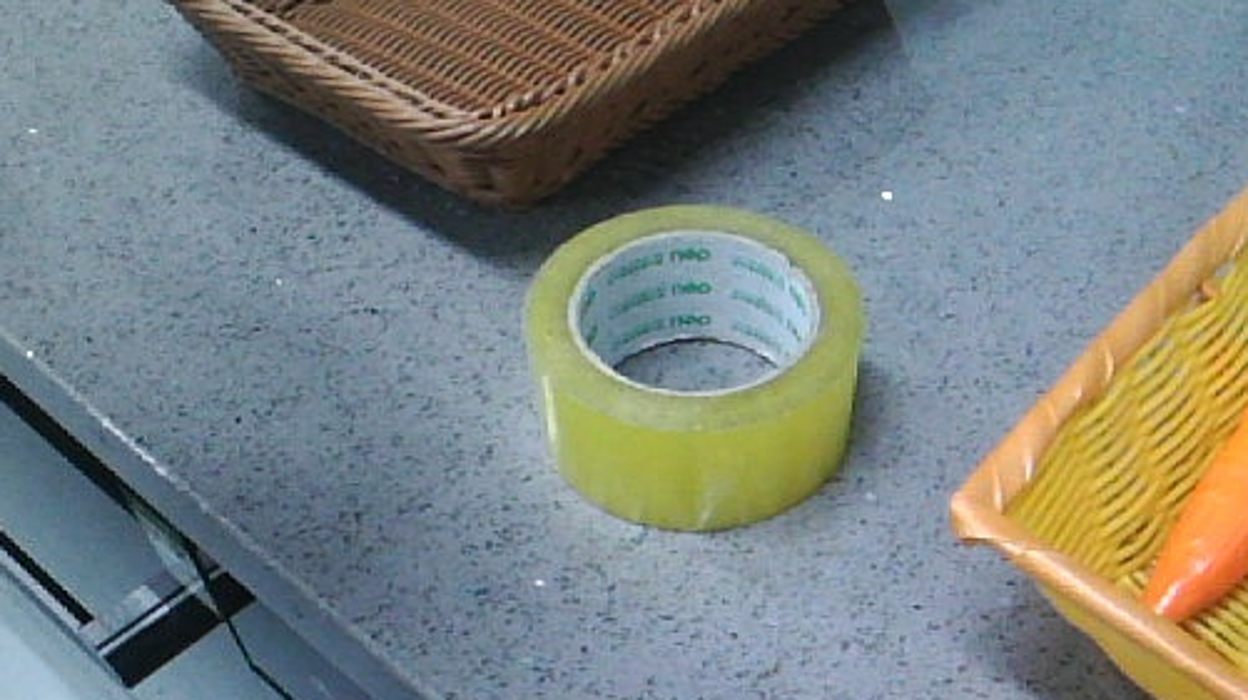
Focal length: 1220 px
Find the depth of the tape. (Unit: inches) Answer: 17.1 in
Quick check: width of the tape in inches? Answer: 4.0 in
